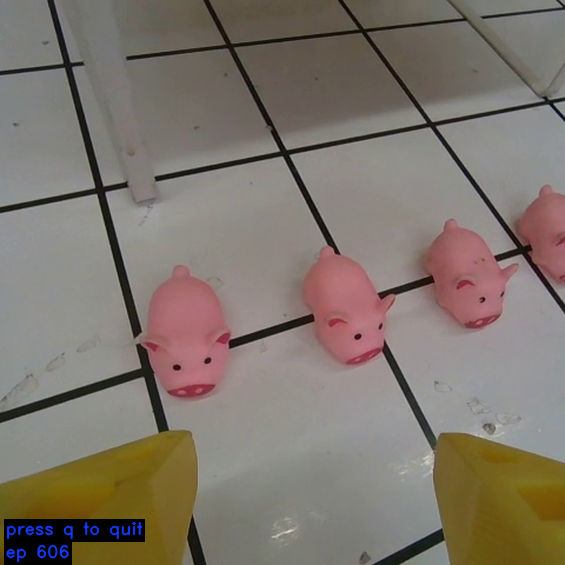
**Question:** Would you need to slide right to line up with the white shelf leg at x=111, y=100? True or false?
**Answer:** False

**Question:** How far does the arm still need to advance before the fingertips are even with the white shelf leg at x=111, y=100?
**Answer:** 121 millimeters along the approach axis.

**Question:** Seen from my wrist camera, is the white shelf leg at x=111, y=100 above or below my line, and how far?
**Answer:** Just 57 millimeters up.

